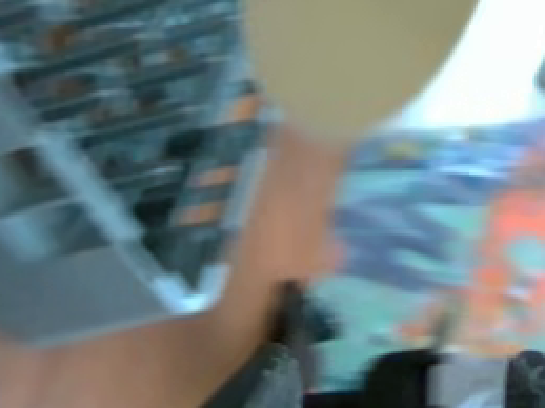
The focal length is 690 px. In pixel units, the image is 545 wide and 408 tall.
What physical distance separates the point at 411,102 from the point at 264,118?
0.348 m

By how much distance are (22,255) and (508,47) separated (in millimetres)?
274

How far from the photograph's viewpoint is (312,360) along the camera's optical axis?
25.51 inches

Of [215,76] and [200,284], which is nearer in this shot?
[200,284]

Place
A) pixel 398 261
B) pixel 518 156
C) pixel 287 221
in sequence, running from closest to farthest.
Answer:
pixel 287 221 → pixel 518 156 → pixel 398 261

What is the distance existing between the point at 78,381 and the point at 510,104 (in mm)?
350

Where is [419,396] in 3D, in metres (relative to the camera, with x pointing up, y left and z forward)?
(-0.141, -0.109, 0.504)

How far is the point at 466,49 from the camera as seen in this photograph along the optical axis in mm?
133

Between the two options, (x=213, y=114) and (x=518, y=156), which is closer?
(x=213, y=114)

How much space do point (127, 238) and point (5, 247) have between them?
5.9 cm

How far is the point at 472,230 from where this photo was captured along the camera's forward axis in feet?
3.478

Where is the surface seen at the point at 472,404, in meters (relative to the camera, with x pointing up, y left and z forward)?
(-0.142, -0.141, 0.480)

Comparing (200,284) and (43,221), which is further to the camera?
(200,284)

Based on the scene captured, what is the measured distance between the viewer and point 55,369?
0.425 m

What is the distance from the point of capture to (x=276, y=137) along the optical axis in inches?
28.59

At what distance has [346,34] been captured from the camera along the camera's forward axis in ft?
0.484

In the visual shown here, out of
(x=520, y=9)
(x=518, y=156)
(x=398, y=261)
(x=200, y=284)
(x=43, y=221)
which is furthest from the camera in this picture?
(x=398, y=261)

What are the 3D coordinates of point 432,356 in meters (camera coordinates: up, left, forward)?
(-0.118, -0.124, 0.527)

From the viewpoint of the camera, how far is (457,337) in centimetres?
111.3

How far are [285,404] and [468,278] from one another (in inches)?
41.05

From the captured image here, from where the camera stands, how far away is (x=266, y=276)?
25.88 inches

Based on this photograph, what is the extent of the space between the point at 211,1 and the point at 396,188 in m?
0.616

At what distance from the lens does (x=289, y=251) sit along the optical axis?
71.1cm
